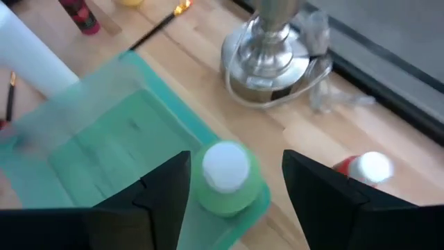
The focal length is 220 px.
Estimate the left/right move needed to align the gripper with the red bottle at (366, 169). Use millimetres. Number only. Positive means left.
-114
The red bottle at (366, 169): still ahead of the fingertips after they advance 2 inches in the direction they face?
yes
